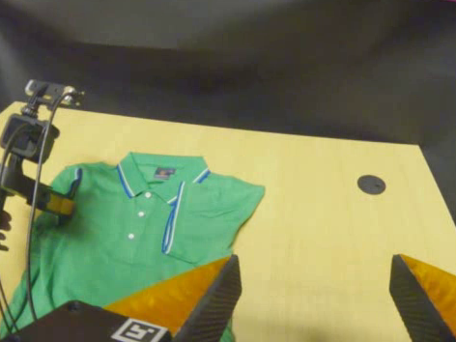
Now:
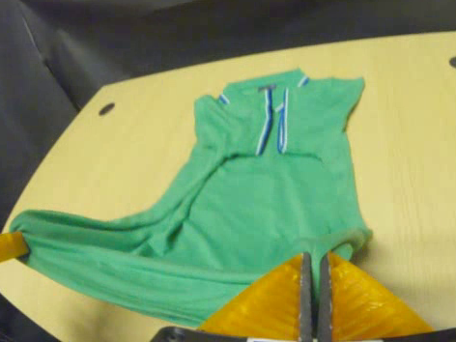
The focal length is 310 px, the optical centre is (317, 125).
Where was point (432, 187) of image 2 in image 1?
[303, 325]
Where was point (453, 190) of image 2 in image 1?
[324, 331]
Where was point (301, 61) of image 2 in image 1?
[209, 146]
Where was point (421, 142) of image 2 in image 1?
[303, 275]
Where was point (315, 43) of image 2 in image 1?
[227, 122]
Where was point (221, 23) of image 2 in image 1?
[139, 77]
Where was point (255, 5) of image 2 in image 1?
[177, 69]
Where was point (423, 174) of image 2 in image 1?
[297, 310]
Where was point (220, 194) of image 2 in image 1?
[100, 288]
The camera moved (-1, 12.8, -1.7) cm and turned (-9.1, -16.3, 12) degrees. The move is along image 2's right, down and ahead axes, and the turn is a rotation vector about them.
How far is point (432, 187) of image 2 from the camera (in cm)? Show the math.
In image 1: (303, 325)
Lens distortion: too large to triangulate
Depth: about 33.9 cm
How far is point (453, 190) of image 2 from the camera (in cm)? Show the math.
In image 1: (324, 331)
Lens distortion: too large to triangulate
Depth: about 32.8 cm
